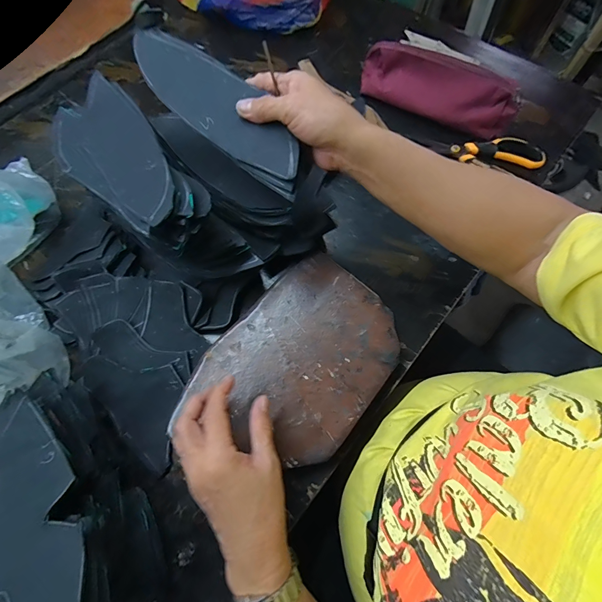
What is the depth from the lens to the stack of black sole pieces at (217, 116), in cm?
33.0
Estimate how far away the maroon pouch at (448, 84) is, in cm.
49.1
